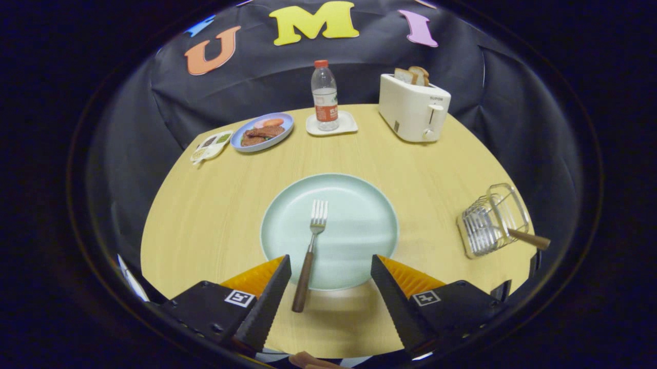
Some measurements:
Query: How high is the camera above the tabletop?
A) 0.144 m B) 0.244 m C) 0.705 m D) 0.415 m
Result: B
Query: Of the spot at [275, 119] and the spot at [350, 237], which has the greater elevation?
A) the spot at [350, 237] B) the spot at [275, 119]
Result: B
